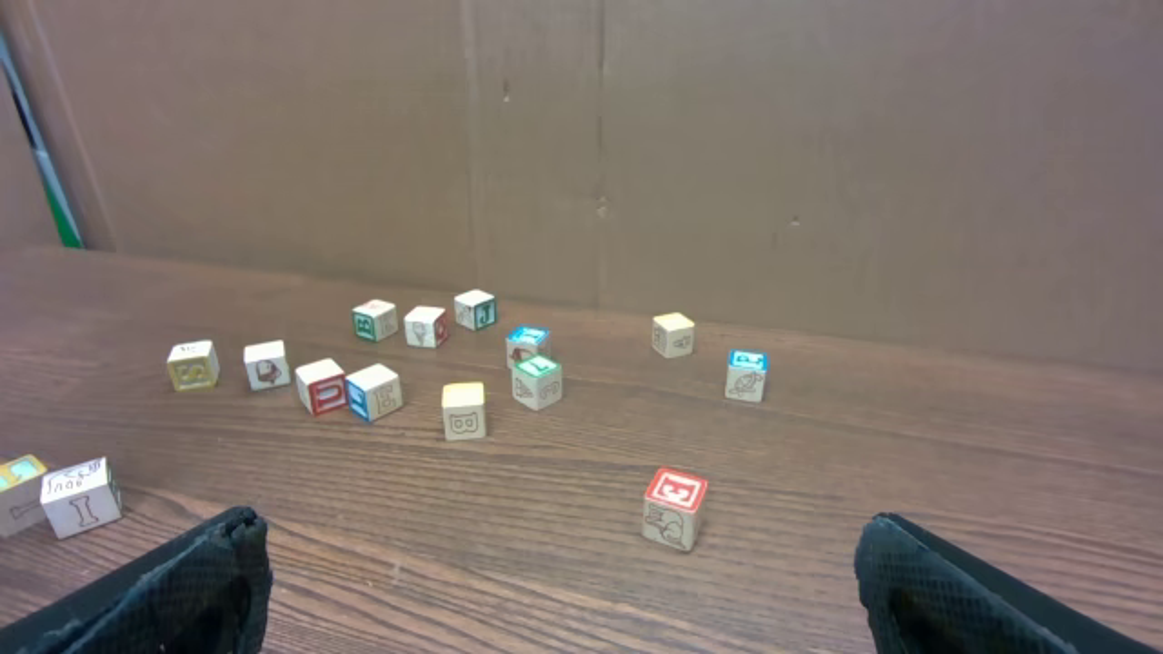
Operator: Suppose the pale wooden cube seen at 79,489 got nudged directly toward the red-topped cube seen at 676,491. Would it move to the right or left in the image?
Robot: Right.
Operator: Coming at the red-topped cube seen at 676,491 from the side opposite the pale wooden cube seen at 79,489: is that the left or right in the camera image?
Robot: Right.
